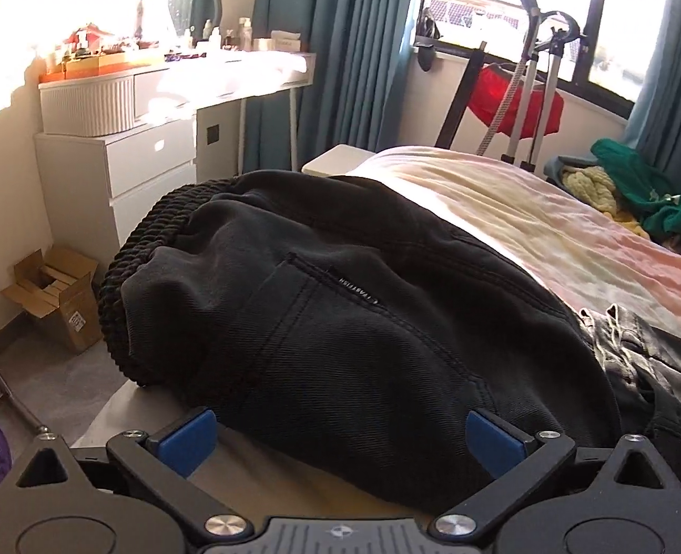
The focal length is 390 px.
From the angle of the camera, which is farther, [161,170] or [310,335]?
[161,170]

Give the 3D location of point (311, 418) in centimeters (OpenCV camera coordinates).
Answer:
(-1.4, 6.5, 17.5)

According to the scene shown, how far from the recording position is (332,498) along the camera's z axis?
0.194 meters

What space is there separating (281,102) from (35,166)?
119.3 cm

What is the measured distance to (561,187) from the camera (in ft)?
4.575

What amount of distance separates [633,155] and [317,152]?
1.484m

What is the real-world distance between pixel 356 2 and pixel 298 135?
0.733 m

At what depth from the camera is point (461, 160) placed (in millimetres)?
677

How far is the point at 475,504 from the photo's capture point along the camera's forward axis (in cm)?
6.3

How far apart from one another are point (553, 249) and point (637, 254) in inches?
9.35

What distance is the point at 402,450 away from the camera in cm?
17.7

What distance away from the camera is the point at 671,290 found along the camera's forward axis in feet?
1.642

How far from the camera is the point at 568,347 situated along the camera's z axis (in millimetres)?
235

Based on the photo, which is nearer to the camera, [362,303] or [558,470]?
[558,470]

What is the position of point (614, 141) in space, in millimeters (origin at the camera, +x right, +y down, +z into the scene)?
(1280, -677, 1452)

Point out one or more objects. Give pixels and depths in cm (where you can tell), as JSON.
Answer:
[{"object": "cardboard box", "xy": [59, 293], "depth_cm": 88.6}, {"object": "ribbed elastic waistband", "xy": [139, 265]}, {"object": "white dresser", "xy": [127, 160], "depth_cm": 87.6}]

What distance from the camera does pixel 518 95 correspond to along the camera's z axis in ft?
3.884

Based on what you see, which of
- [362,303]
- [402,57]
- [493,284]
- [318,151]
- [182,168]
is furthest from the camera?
[318,151]
